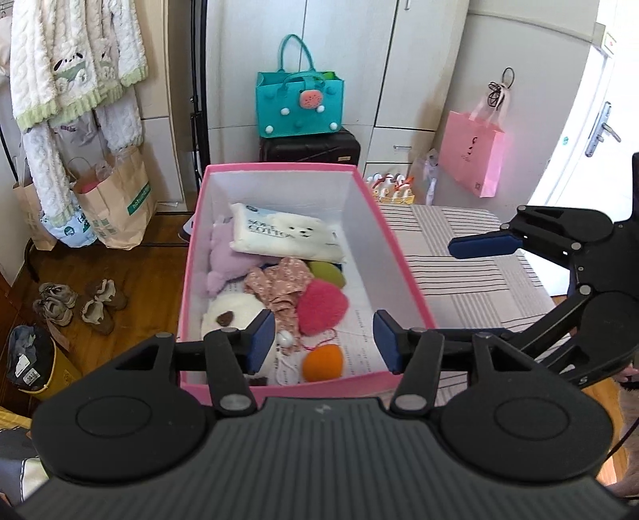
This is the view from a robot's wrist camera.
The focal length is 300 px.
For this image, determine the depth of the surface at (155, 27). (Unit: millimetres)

719

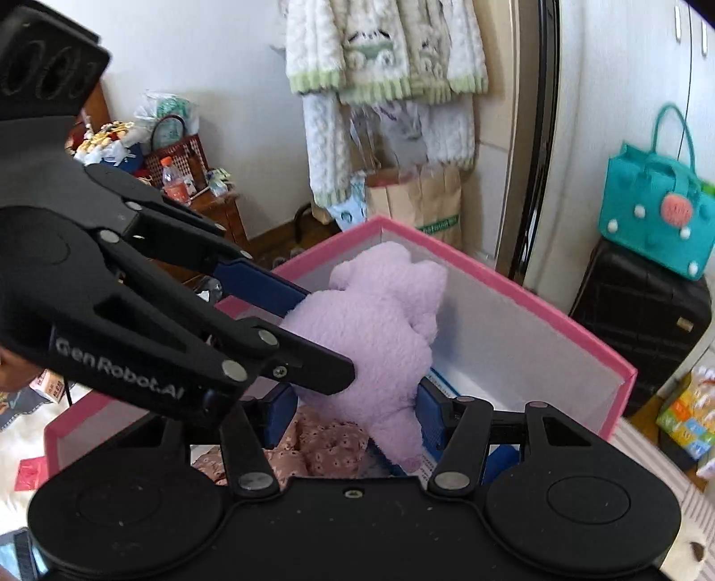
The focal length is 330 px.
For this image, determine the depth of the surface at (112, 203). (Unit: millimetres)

97

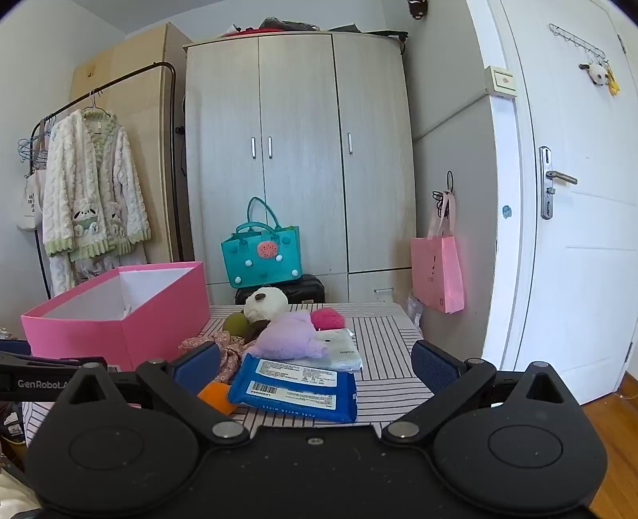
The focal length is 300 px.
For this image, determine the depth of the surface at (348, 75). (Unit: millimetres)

1104

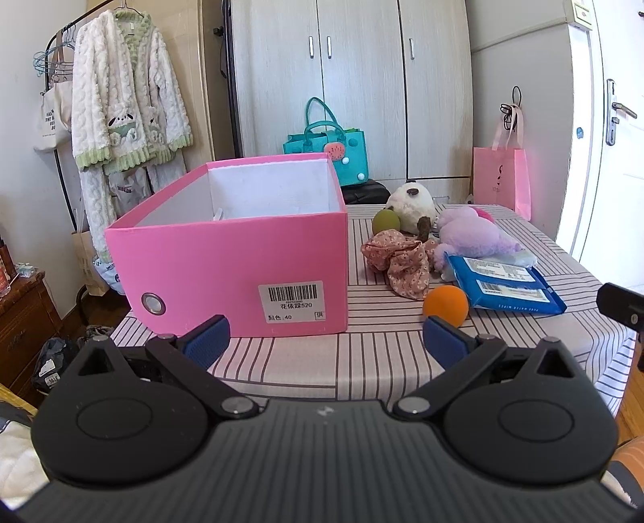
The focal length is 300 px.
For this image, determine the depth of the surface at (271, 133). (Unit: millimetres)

1106

